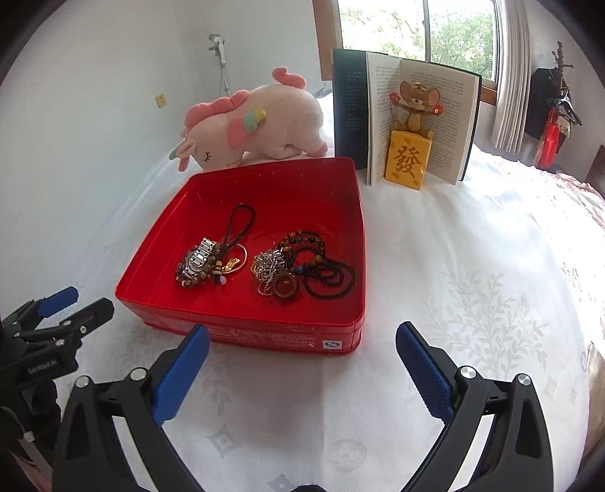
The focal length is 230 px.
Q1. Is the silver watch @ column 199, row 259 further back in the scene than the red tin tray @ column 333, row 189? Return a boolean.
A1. false

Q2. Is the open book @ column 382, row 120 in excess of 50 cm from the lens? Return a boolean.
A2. false

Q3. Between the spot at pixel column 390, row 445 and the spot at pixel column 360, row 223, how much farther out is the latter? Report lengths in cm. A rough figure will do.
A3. 8

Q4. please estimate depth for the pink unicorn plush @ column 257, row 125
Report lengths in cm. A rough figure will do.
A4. 36

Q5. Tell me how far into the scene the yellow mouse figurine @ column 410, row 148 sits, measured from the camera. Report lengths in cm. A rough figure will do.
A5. 30

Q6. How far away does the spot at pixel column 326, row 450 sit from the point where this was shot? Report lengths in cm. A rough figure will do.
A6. 14

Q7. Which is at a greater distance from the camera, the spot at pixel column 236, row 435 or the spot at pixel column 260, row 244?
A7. spot at pixel column 260, row 244

